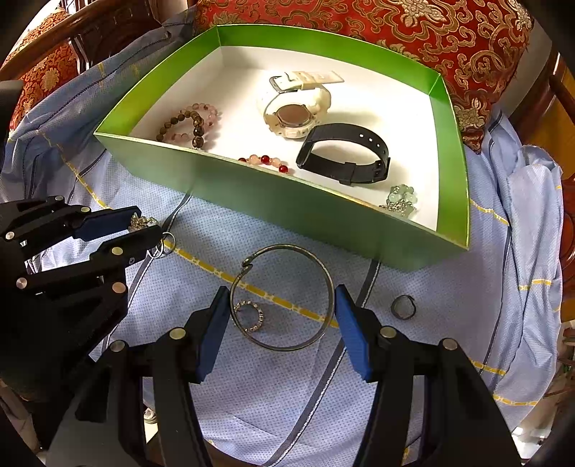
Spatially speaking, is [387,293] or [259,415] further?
[387,293]

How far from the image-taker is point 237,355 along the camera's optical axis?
0.12 m

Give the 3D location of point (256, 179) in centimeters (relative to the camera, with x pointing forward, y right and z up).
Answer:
(10.1, -1.3, 2.6)

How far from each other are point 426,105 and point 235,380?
11.74 inches

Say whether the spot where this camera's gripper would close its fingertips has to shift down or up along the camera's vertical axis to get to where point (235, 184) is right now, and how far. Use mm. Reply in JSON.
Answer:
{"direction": "up", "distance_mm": 63}

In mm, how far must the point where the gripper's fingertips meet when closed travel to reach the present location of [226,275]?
43

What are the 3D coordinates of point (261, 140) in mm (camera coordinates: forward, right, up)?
(177, -20, 80)

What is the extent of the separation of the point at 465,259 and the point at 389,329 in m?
0.13

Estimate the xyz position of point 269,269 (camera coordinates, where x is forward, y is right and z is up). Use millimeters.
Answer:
(145, -10, -23)

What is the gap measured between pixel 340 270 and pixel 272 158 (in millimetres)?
101

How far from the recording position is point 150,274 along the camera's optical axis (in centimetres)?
14.0

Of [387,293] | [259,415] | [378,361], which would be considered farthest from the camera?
[387,293]

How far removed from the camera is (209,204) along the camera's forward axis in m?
0.16

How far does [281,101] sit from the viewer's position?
18.9cm

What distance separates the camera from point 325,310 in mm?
135

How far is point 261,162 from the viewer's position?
16.9 centimetres

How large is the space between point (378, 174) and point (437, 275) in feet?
0.30

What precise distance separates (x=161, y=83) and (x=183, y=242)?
0.503 feet

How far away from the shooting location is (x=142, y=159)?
124 millimetres

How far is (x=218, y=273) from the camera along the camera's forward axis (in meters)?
0.14

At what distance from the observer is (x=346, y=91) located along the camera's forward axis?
0.20m

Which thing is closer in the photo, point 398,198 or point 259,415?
point 259,415

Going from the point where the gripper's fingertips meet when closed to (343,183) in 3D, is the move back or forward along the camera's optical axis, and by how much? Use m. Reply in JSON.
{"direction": "forward", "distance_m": 0.032}

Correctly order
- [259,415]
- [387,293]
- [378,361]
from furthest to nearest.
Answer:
1. [387,293]
2. [259,415]
3. [378,361]

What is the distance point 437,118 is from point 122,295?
0.26 metres

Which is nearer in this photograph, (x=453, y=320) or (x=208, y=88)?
(x=453, y=320)

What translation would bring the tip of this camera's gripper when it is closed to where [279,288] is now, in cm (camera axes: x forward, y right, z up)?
(1.1, -0.4, 0.1)
